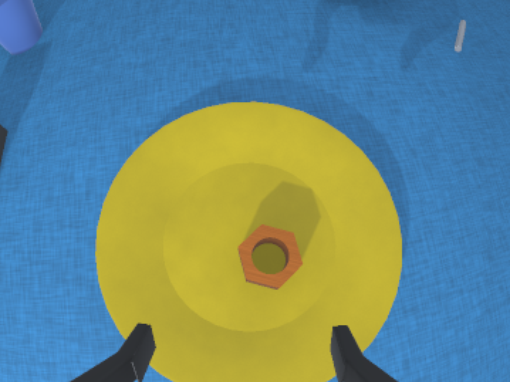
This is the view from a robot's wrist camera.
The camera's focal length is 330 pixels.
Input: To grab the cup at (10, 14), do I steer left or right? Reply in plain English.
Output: In this image, the cup at (10, 14) sits on the gripper's left.
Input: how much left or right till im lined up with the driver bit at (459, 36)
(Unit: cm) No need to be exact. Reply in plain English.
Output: Taken left-right from the claw, the driver bit at (459, 36) is located 25 cm to the right.
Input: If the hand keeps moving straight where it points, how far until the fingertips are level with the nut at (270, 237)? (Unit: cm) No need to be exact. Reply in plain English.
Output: The axial distance from the jaws to the nut at (270, 237) is 11 cm.
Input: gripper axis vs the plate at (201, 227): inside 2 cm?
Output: no
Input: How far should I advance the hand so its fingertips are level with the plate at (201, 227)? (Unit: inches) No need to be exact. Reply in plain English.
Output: Along where the gripper points, the separation between its tips and the plate at (201, 227) is 5 in.
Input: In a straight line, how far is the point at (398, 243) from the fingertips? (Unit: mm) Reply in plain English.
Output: The straight-line distance between the gripper tips and the point at (398, 243) is 154 mm.
